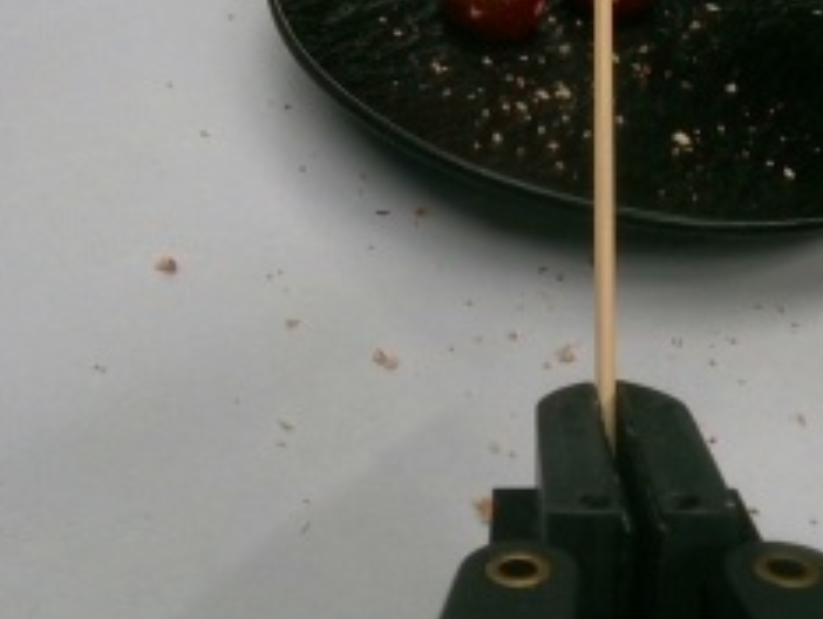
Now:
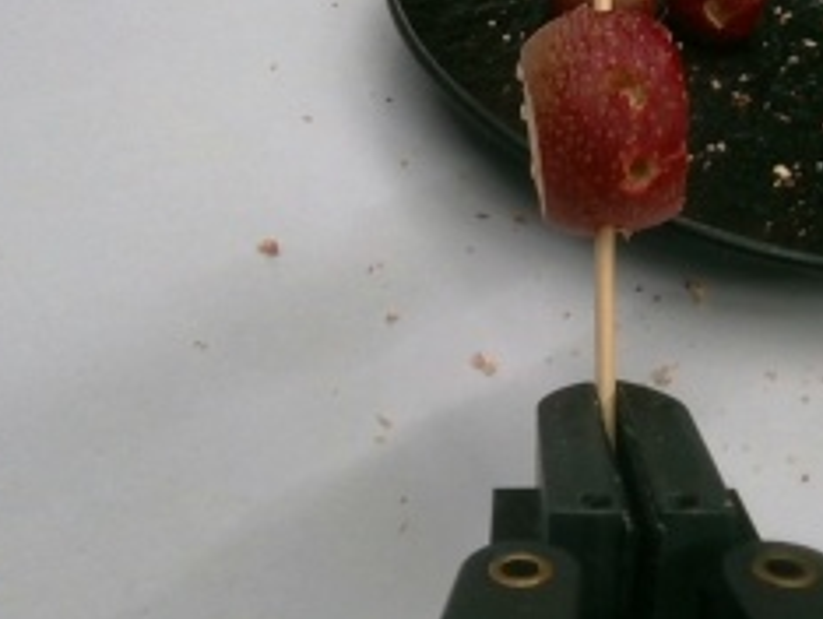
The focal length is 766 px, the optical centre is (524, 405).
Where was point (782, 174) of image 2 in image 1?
[681, 141]
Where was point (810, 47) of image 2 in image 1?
[713, 11]
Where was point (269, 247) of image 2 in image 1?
[166, 265]
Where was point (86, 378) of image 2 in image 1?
out of view
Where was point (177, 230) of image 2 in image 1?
[75, 257]
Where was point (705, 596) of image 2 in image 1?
on the gripper
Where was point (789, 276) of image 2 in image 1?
[696, 242]
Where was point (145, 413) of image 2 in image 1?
[46, 440]
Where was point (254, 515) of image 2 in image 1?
[157, 529]
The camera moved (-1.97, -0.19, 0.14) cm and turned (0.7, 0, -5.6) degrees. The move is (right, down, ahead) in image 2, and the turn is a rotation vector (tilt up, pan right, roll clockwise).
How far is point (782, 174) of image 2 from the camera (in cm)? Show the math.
Match in image 1: (681, 141)
Lens distortion: small
With the camera's turn undone = (681, 141) rotated by (-0.7, 0, 5.6) degrees = (705, 168)
Parallax in x = 705 - 782 = -77 px
Pixels from centre = 705 - 524 = 181 px
Depth = (focal length × move right - pixels from centre × move ahead) / parallax = (766 × (-1.97) - 181 × 0.14) / (-77) = (-1509.02 - 25.34) / (-77) = -1534.36 / (-77) = 19.9 cm
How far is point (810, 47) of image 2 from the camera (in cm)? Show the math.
Match in image 1: (713, 11)
Lens distortion: small
With the camera's turn undone = (713, 11) rotated by (-0.7, 0, 5.6) degrees = (749, 43)
Parallax in x = 749 - 810 = -61 px
Pixels from centre = 749 - 524 = 225 px
Depth = (focal length × move right - pixels from centre × move ahead) / parallax = (766 × (-1.97) - 225 × 0.14) / (-61) = (-1509.02 - 31.5) / (-61) = -1540.52 / (-61) = 25.3 cm
